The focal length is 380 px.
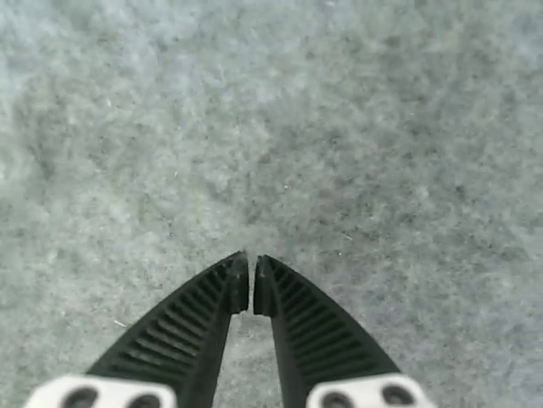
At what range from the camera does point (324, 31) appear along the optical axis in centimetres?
12.6

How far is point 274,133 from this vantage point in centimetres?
13.2

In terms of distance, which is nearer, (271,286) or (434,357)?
(271,286)

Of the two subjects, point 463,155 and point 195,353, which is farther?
point 463,155

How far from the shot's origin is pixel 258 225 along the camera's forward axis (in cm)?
13.8

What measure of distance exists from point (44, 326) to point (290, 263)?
0.315 feet

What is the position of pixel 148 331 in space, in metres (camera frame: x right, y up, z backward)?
(-0.031, -0.029, -0.089)

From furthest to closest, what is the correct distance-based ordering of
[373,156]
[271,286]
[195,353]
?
[373,156] → [271,286] → [195,353]

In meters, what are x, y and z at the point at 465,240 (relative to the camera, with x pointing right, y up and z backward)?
(0.067, -0.013, -0.140)

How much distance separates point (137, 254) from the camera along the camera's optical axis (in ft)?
0.46

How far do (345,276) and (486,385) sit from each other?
0.07 meters

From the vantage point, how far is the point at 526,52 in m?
0.13

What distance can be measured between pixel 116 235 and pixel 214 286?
5.2 cm

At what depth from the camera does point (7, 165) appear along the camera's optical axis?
0.13 meters

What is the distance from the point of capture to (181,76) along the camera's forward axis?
0.422 feet

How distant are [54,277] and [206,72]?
9.3 centimetres

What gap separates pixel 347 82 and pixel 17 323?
15.0 cm

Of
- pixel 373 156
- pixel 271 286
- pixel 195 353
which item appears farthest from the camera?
pixel 373 156

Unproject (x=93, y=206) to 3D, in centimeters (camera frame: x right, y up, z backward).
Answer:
(-6.6, -0.1, -13.7)

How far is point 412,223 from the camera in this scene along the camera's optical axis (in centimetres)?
13.8

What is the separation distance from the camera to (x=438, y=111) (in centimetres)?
13.1

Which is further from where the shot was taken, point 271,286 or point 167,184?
point 167,184

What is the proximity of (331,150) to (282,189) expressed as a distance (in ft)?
0.07
